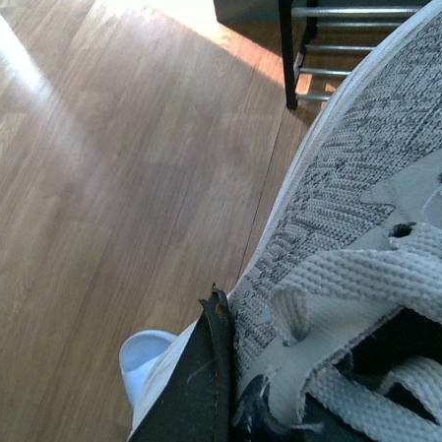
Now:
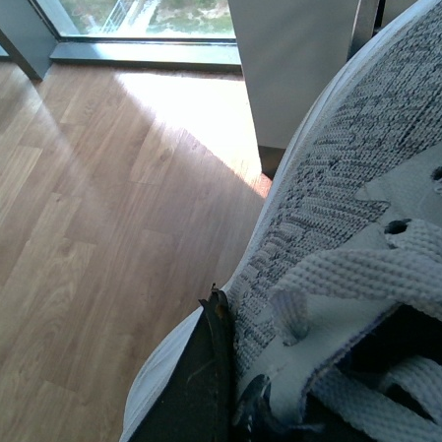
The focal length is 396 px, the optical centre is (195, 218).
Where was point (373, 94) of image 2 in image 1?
moved
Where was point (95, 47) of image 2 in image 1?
hidden
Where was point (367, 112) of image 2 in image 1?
moved
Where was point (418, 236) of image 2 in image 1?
on the gripper
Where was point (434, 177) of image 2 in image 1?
on the gripper
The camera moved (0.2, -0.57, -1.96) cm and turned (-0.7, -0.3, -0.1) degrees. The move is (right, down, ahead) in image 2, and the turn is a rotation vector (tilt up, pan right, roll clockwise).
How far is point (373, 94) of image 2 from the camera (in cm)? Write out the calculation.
Match in image 1: it moved, so can't triangulate
Estimated depth ≈ 9.8 cm
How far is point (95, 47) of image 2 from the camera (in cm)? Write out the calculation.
Match in image 1: hidden, so can't triangulate
Estimated depth ≈ 128.0 cm
